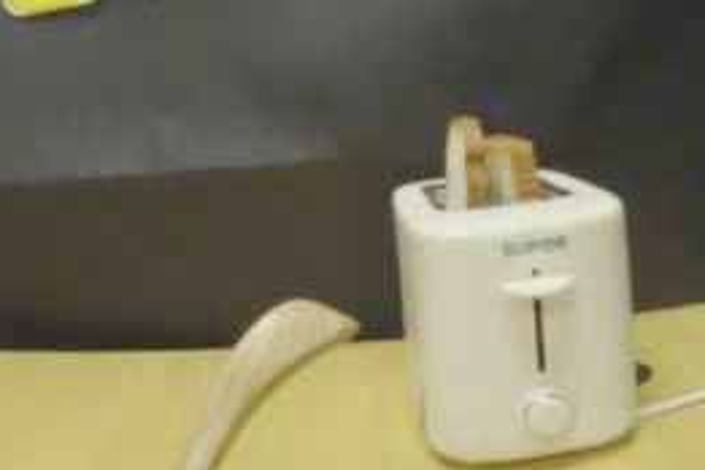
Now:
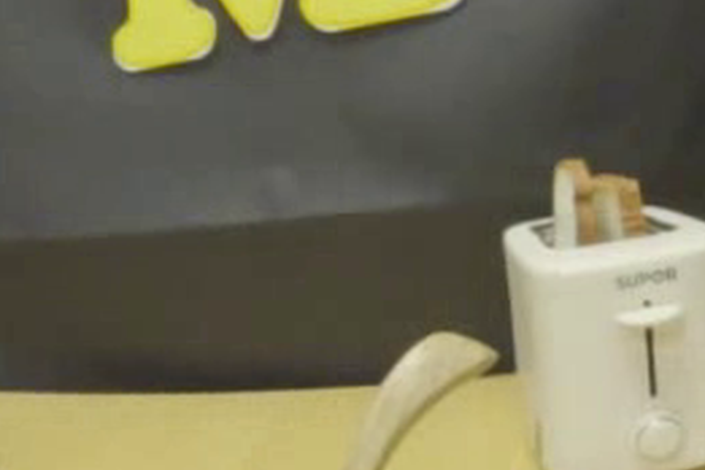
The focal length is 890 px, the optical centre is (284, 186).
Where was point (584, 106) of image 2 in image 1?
[481, 65]
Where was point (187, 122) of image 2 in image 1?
[74, 70]
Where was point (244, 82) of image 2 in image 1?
[133, 29]
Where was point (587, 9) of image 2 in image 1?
out of view
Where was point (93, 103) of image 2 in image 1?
out of view
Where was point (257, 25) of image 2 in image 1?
out of view
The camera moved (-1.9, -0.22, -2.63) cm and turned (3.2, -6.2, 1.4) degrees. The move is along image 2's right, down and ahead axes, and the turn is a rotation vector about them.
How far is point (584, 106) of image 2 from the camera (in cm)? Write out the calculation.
Match in image 1: (481, 65)
Lens distortion: too large to triangulate
Depth ≈ 69.8 cm
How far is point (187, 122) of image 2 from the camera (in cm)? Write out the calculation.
Match in image 1: (74, 70)
Lens distortion: too large to triangulate
Depth ≈ 85.6 cm
